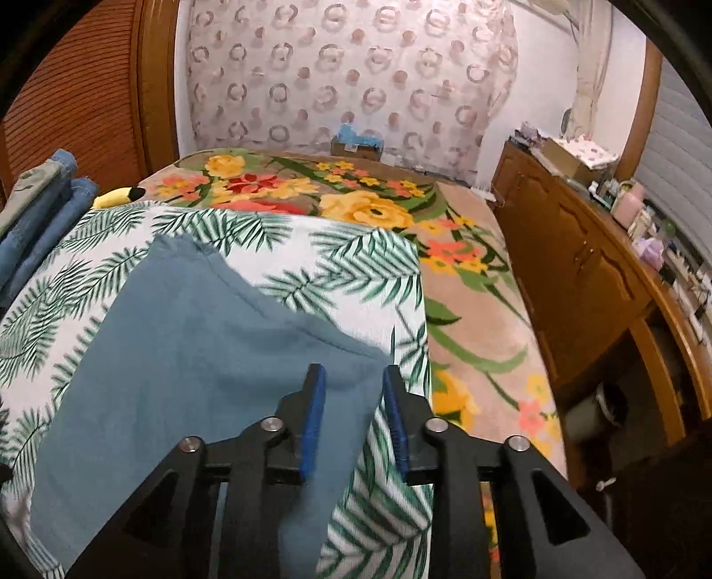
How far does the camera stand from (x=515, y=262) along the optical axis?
1.43m

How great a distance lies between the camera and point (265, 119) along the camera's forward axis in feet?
5.16

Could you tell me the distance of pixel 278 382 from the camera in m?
0.17

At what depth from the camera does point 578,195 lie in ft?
2.99

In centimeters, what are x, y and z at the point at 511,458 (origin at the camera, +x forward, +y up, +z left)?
(6.1, -4.3, -4.5)

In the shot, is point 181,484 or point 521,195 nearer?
point 181,484

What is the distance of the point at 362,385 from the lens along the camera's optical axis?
178 mm

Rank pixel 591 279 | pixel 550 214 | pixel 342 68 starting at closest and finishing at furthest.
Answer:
pixel 591 279, pixel 550 214, pixel 342 68

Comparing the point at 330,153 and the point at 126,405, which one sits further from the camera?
the point at 330,153

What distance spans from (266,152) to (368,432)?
1357 millimetres

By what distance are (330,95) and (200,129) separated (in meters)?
1.04

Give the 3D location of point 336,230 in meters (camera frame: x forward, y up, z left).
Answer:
(0.298, 0.082, 0.018)

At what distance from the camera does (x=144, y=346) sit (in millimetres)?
164

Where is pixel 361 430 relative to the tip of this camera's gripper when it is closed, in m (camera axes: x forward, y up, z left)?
(0.028, -0.039, -0.004)

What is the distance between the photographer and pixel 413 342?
0.22 metres

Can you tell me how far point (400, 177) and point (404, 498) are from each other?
1.22 meters

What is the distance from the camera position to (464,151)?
5.186ft

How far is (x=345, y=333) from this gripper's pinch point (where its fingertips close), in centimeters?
8.6

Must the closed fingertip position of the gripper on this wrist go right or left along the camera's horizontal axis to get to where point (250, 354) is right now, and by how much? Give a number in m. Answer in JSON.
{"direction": "left", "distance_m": 0.070}

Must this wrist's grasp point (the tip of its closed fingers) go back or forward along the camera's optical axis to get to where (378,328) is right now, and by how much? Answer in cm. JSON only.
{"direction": "forward", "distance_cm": 9.3}

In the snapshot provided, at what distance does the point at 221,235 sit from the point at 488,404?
49.5cm

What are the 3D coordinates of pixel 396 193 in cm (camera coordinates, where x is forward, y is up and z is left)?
(101.4, 43.4, -16.7)

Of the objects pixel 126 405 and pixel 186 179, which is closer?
pixel 126 405

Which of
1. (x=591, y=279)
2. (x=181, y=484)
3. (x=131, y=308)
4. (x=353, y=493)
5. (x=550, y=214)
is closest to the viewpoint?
(x=181, y=484)

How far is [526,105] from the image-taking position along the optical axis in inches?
48.42

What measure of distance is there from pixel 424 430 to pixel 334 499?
91 millimetres

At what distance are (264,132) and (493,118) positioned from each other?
159.2 cm
